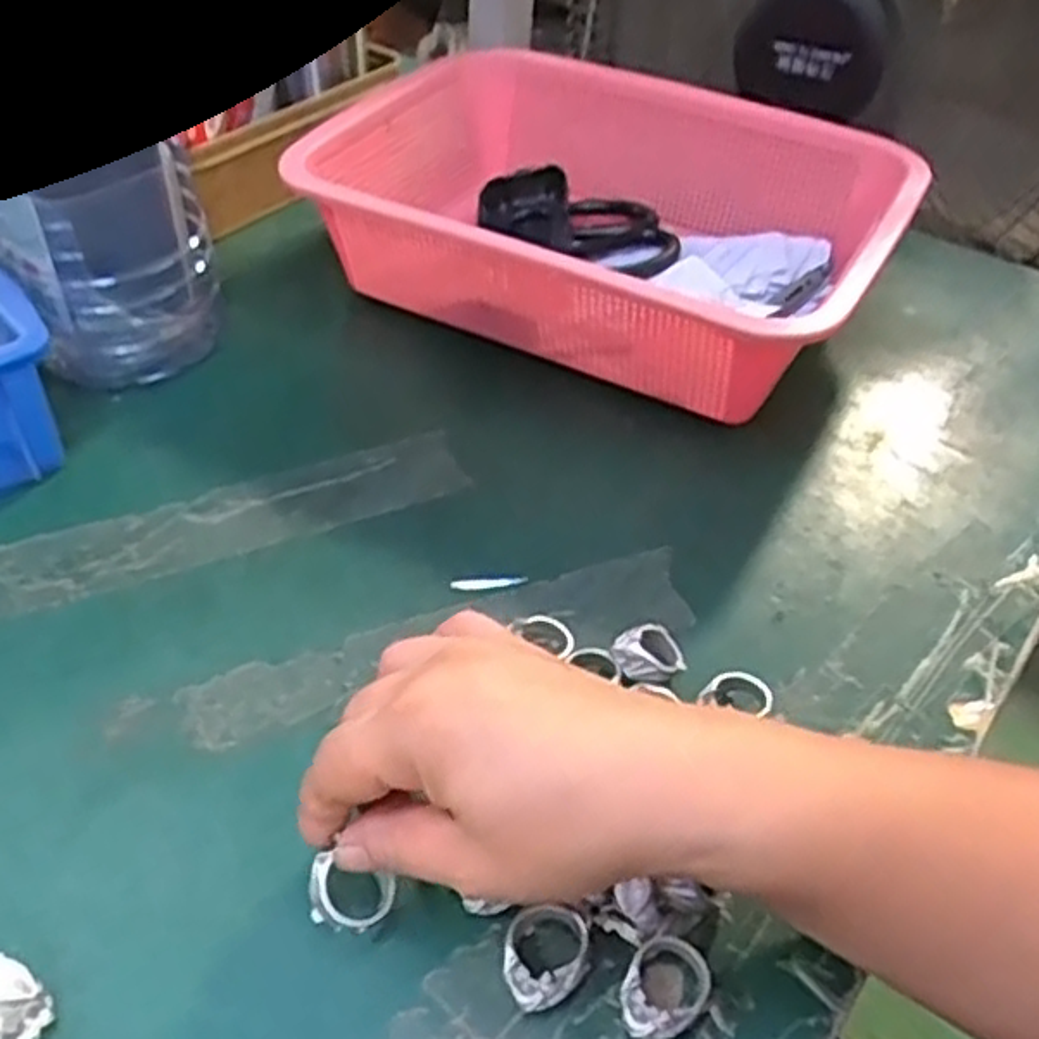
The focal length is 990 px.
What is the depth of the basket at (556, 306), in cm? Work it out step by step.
Opposite edges: (331, 118), (858, 306)
Real size ≈ 30.8 cm
Size in the image = √((858 - 331)² + (306 - 118)²) = 560 px
Distance from the camera = focal length · real size / size in the image = 990 · 30.8 / 560 = 54.5 cm
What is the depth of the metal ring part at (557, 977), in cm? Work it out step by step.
Opposite edges: (546, 905), (546, 1011)
Real size ≈ 3.2 cm
Size in the image = 1011 - 905 = 106 px
Distance from the camera = focal length · real size / size in the image = 990 · 3.2 / 106 = 29.9 cm
